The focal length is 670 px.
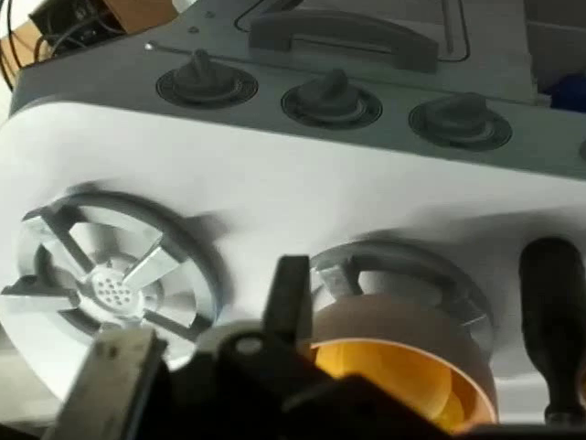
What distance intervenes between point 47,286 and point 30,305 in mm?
15

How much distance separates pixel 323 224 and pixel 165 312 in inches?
5.01

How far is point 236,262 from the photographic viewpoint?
1.377ft

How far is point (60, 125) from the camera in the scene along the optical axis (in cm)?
39.1

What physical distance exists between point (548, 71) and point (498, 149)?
0.241 m

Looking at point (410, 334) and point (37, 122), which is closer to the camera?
point (410, 334)

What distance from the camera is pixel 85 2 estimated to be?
98.8 cm

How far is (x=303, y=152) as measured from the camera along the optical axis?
1.192 ft

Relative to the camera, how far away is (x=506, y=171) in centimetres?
33.7

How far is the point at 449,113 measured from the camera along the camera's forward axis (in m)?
0.380

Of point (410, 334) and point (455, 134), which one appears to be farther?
point (455, 134)

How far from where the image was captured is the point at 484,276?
376 mm

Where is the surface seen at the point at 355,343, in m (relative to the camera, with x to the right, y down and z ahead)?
(0.030, 0.058, 0.316)

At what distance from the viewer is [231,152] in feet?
1.232

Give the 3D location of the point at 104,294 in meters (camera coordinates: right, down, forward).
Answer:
(-0.117, 0.046, 0.441)

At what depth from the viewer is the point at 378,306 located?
317 mm

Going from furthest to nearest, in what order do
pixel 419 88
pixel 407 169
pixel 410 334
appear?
pixel 419 88
pixel 407 169
pixel 410 334

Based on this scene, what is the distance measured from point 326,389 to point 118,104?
0.314 meters

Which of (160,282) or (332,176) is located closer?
(332,176)

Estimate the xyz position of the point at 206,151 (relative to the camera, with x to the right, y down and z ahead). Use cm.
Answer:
(-4.7, -3.8, 38.0)

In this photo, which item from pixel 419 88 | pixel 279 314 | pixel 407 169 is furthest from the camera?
pixel 419 88

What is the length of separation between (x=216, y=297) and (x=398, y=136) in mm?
154

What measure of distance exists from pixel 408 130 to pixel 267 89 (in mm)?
94
